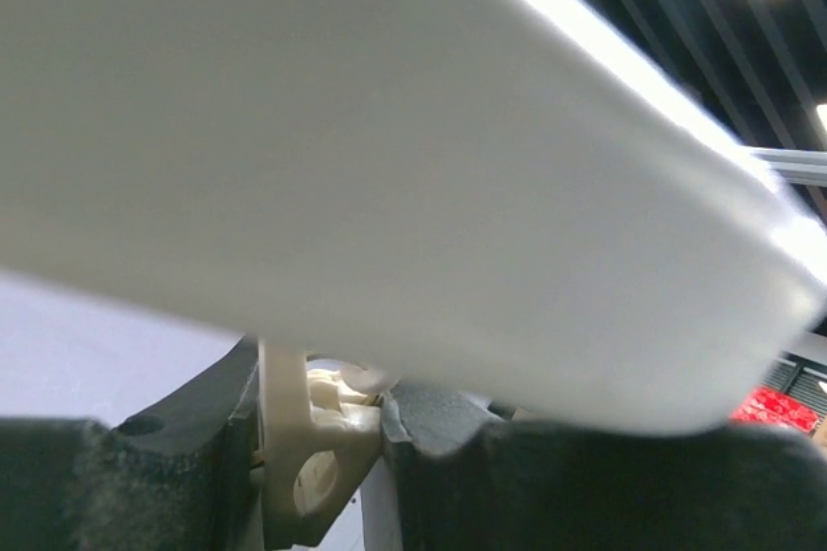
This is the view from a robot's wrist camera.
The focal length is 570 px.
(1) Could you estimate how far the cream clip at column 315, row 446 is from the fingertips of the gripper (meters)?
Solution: 0.07
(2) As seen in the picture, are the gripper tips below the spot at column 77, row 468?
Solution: no
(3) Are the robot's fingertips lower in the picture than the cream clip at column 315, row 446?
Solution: no
